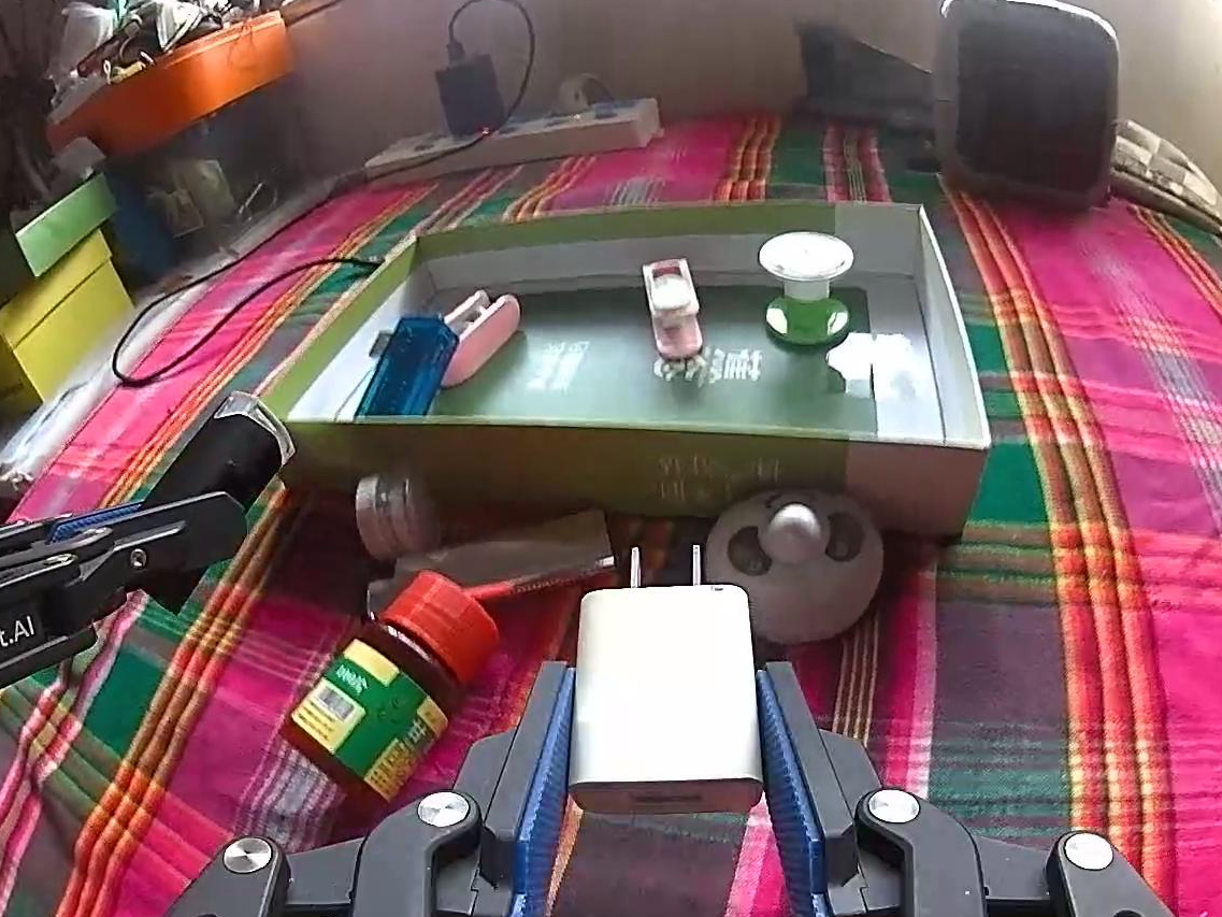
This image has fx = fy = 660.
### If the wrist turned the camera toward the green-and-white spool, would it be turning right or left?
Right

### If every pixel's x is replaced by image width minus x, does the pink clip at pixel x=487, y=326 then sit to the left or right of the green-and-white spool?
Right

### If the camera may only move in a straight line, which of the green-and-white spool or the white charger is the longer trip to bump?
The green-and-white spool

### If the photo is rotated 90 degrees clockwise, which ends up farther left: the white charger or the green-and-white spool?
The white charger

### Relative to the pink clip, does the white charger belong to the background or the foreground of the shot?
The foreground

